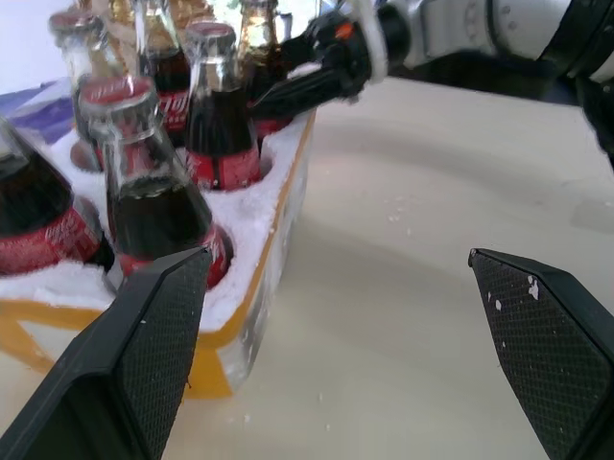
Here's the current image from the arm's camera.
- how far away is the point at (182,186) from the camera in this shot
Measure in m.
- About 0.172 m.
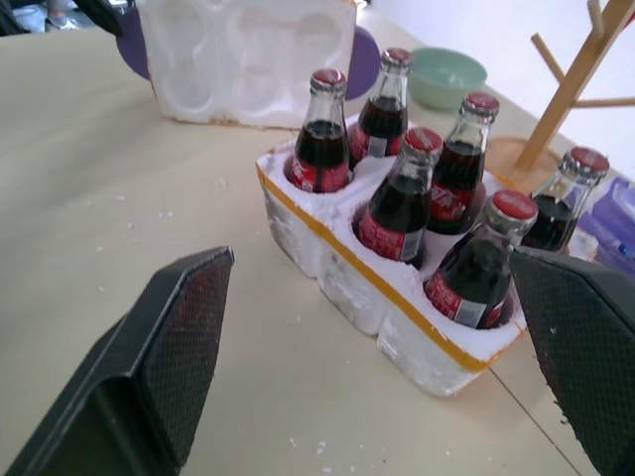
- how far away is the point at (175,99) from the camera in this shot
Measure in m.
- About 0.520 m.
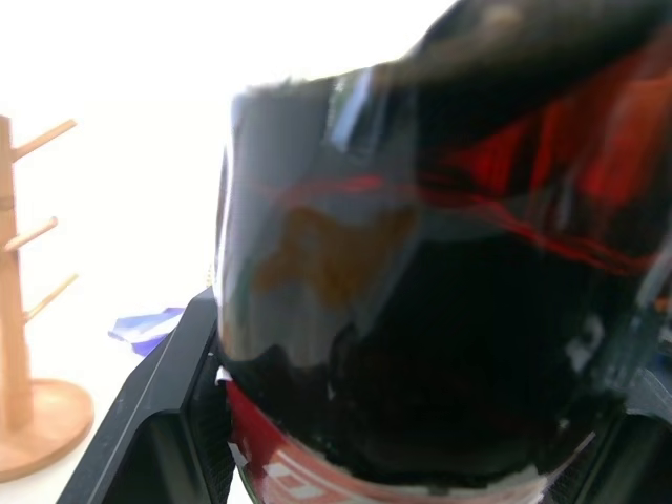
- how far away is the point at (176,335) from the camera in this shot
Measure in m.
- About 0.071 m.
